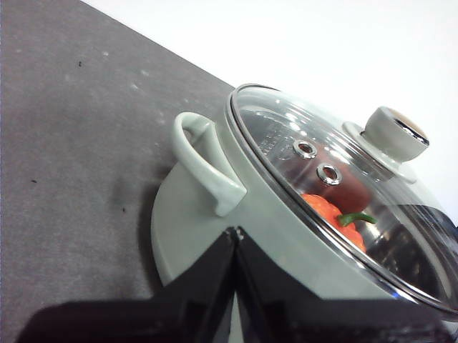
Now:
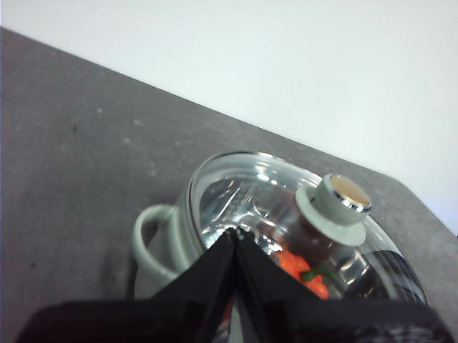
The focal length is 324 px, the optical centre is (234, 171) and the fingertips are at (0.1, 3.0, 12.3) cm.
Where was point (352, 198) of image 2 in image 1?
[412, 128]
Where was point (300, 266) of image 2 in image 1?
[335, 211]
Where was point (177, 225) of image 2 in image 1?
[218, 139]
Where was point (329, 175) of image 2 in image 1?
[383, 106]
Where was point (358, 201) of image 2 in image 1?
[417, 133]
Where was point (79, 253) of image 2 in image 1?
[85, 179]
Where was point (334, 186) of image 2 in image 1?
[393, 114]
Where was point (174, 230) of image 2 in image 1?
[214, 142]
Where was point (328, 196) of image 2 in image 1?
[388, 122]
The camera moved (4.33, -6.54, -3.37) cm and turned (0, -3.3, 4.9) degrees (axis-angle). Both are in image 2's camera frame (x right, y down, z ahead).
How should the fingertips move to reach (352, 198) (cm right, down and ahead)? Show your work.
Same point in image 1: (412, 128)
Lens distortion: small
With the camera's turn undone = (412, 128) rotated by (0, 3.3, -4.9) degrees = (433, 110)
Disparity in y = 110 - 198 = -88 px
Pixels from centre = 110 - 171 = -61 px
Depth = (focal length * move down - pixels from centre * move ahead) / disparity = (324 * (-6.54) - (-61) * (-3.37)) / (-88) = (-2118.96 - 205.57) / (-88) = -2324.53 / (-88) = 26.4 cm
Right of the camera = (x - centre x) * depth / focal length = (352 - 234) * 26.4 / 324 = 9.6 cm
Down from the camera = (y - centre y) * depth / focal length = (198 - 171) * 26.4 / 324 = 2.2 cm
Offset = (right, down, depth) - fingertips = (9.6, 2.2, 26.4) - (0.1, 3.0, 12.3) = (9.5, -0.8, 14.1) cm
Would the fingertips close on that exact spot? no
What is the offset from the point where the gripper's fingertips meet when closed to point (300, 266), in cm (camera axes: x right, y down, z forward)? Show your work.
Same point in image 1: (335, 211)
Lens distortion: small
With the camera's turn undone = (335, 211) rotated by (0, 3.3, -4.9) degrees = (359, 202)
Disparity in y = 202 - 266 = -64 px
Pixels from centre = 202 - 171 = 31 px
Depth = (focal length * move down - pixels from centre * move ahead) / disparity = (324 * (-6.54) - 31 * (-3.37)) / (-64) = (-2118.96 - (-104.47)) / (-64) = -2014.49 / (-64) = 31.5 cm
Right of the camera = (x - centre x) * depth / focal length = (300 - 234) * 31.5 / 324 = 6.4 cm
Down from the camera = (y - centre y) * depth / focal length = (266 - 171) * 31.5 / 324 = 9.2 cm
Offset = (right, down, depth) - fingertips = (6.4, 9.2, 31.5) - (0.1, 3.0, 12.3) = (6.3, 6.2, 19.2) cm
Would the fingertips close on that exact spot? no
